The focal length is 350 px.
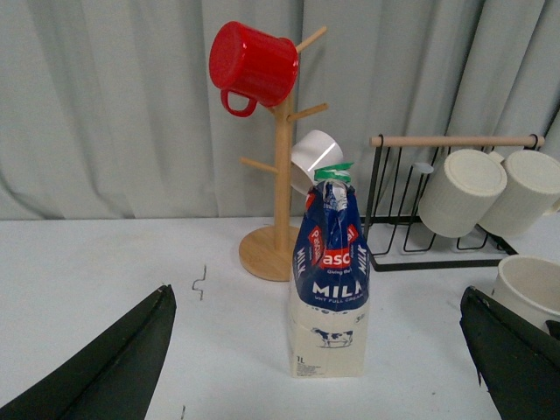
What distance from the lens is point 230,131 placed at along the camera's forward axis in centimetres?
50.2

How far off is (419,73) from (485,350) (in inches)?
18.88

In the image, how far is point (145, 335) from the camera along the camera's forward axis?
0.082 metres

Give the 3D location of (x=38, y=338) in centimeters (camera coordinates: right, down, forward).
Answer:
(-27.5, 13.9, 39.4)

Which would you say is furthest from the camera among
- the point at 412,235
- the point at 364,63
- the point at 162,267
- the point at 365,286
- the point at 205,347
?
the point at 412,235

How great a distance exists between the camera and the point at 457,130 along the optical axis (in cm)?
53.9

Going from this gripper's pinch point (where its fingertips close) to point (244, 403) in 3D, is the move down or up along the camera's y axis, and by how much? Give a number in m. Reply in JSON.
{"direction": "down", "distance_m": 0.159}

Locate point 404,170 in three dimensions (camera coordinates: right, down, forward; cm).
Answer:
(19.6, -7.2, 55.0)

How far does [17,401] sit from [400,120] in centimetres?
55.0

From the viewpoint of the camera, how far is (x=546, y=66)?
18.76 inches

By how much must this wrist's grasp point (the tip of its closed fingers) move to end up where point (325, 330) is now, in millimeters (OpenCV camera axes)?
(30, 78, 200)

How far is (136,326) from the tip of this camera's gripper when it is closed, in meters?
0.048

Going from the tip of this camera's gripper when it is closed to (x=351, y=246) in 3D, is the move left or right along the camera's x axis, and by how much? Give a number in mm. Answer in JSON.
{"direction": "right", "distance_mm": 45}

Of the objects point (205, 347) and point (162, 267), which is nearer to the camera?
point (205, 347)

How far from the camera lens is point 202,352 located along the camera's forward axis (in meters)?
0.381

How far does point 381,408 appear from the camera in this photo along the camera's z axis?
0.330m

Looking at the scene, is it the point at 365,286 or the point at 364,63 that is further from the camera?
the point at 364,63

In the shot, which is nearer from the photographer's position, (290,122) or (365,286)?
(365,286)

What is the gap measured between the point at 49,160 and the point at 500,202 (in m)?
0.637

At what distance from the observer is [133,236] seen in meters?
0.564

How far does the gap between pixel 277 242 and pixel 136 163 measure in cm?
24.3

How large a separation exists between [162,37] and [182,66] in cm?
4.1

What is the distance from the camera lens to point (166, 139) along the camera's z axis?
0.509 meters

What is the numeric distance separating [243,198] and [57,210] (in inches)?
12.57

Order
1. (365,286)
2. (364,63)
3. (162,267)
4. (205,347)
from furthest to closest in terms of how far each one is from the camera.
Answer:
(162,267), (364,63), (205,347), (365,286)

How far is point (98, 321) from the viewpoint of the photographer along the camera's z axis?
0.415 metres

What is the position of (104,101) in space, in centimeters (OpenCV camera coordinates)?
(-23.4, -15.1, 46.1)
